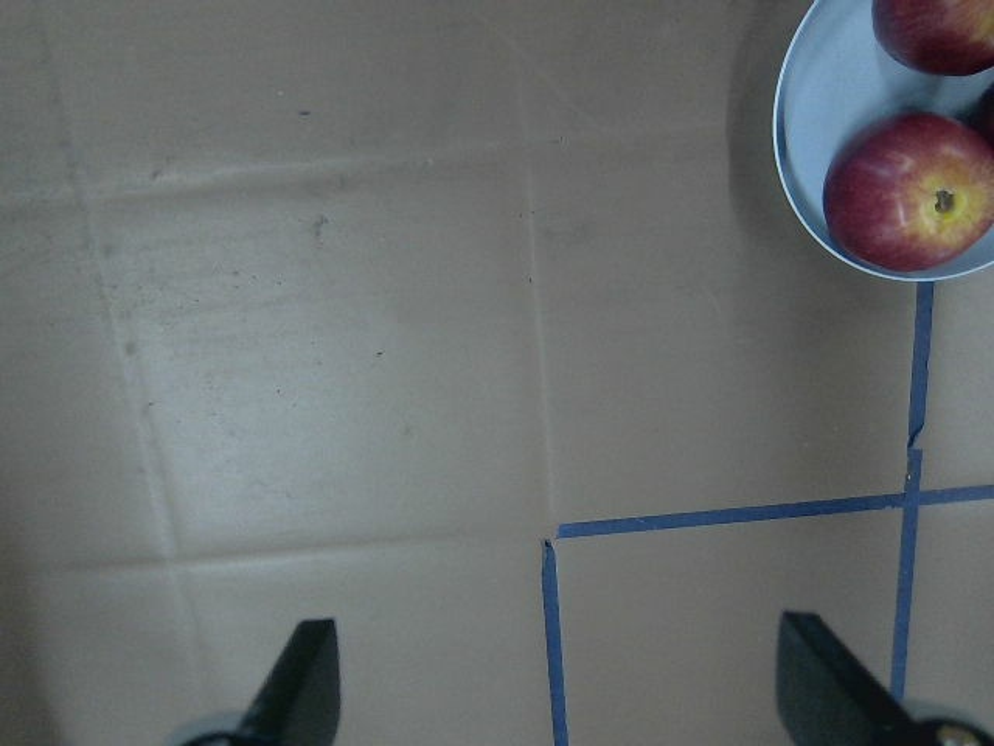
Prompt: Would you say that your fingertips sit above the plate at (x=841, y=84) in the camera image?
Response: No.

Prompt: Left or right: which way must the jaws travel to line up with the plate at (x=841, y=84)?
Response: Aligning the TCP with the plate at (x=841, y=84) requires a shift to the right.

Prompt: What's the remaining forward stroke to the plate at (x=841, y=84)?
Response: In the gripper's forward direction, the gap from the tips to the plate at (x=841, y=84) measures 0.25 meters.

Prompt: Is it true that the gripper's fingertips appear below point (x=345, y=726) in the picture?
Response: No.

